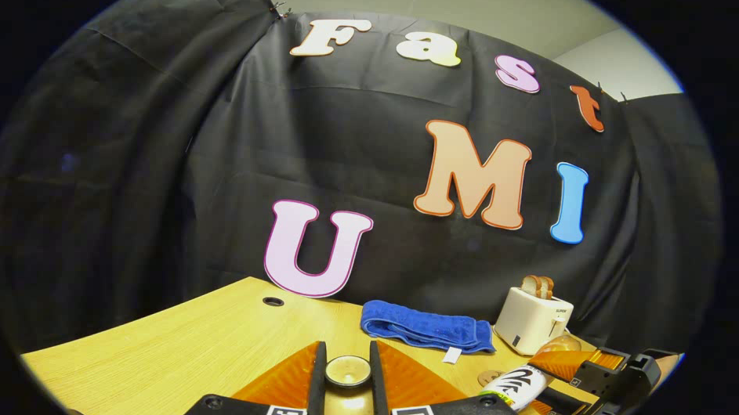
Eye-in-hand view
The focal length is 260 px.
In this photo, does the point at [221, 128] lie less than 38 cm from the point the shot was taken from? No.
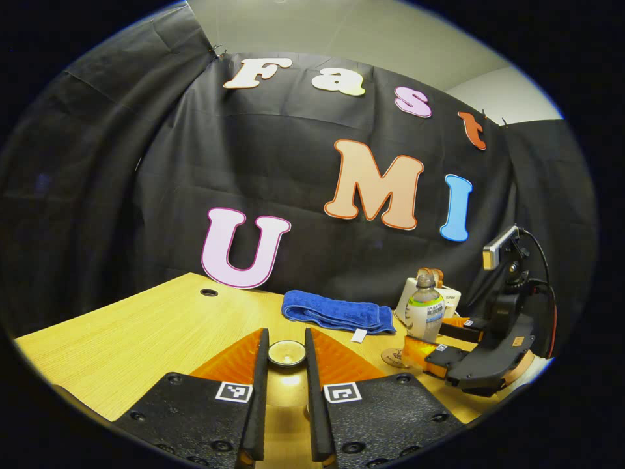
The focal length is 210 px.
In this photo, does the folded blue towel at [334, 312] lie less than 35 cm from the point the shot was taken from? No.
